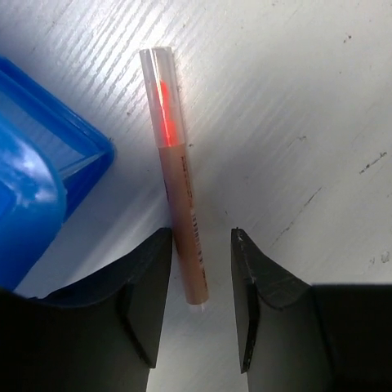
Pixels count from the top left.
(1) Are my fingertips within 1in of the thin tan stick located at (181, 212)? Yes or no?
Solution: yes
